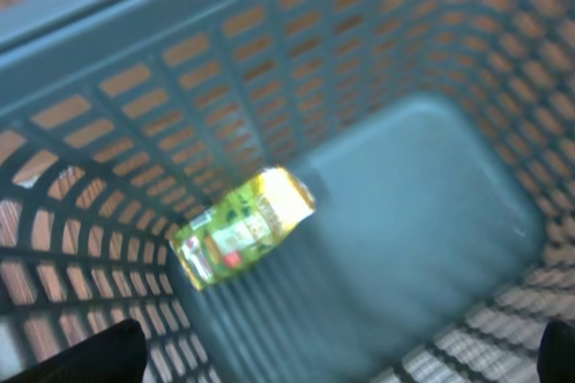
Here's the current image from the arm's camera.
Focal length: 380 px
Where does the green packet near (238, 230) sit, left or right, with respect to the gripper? left
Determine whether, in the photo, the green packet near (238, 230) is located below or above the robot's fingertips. above
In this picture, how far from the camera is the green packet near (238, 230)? about 355 mm
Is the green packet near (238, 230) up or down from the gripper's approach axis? down
